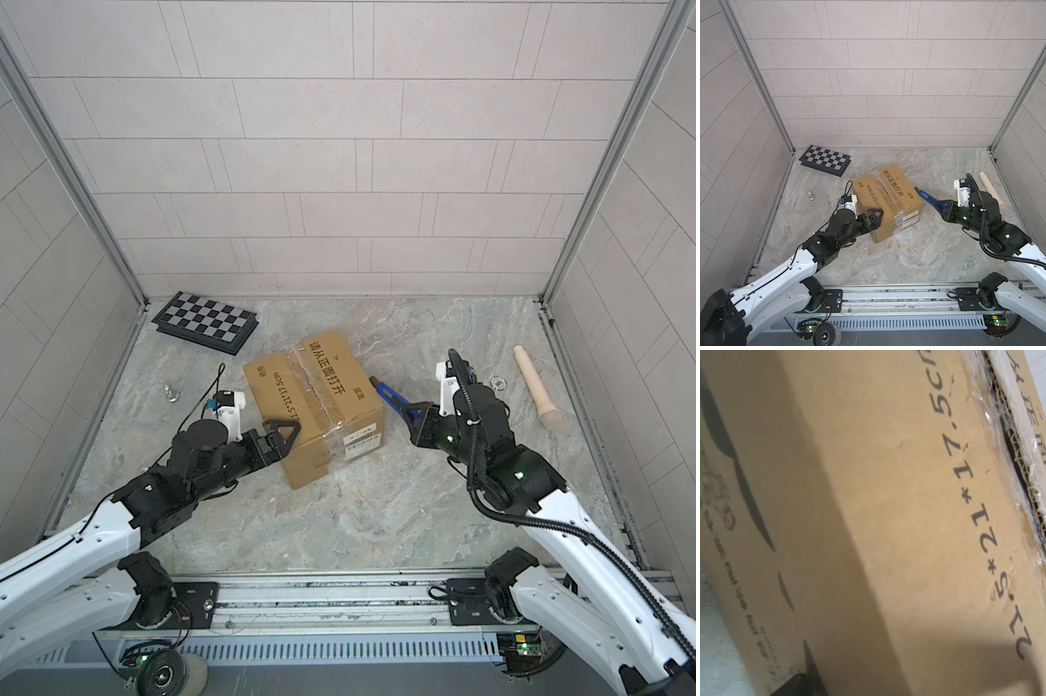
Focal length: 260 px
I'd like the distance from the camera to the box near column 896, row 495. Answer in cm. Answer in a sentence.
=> Seen from the camera, the box near column 896, row 495 lies at a depth of 6.7 cm.
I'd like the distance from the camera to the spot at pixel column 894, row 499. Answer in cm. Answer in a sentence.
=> Seen from the camera, the spot at pixel column 894, row 499 lies at a depth of 6.6 cm.
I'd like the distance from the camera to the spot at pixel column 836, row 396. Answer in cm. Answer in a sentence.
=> Seen from the camera, the spot at pixel column 836, row 396 lies at a depth of 6.4 cm.
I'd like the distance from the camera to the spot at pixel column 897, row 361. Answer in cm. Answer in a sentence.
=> Seen from the camera, the spot at pixel column 897, row 361 lies at a depth of 7.8 cm.
